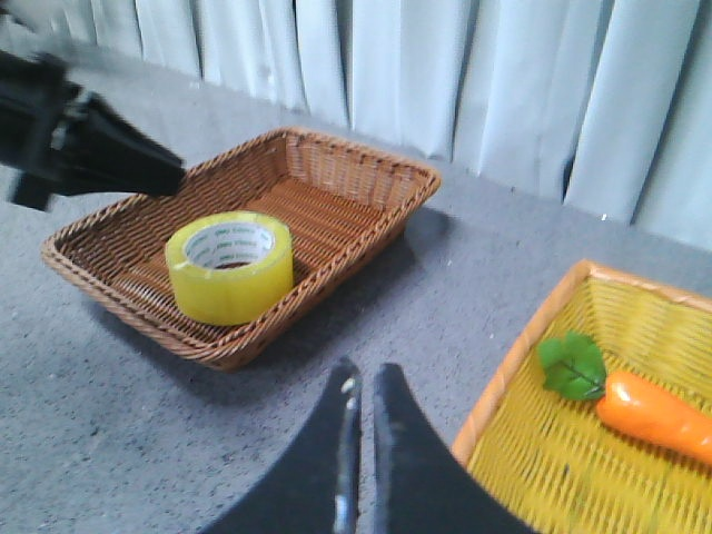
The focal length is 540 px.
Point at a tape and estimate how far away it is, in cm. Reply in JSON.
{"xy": [214, 253], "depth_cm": 52.3}
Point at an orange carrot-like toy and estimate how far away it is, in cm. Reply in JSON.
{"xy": [634, 406], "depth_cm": 37.3}
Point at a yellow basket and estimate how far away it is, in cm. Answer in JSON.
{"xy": [537, 447], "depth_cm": 37.4}
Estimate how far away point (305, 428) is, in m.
0.09
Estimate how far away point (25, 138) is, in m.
0.28
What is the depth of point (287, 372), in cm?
45.0
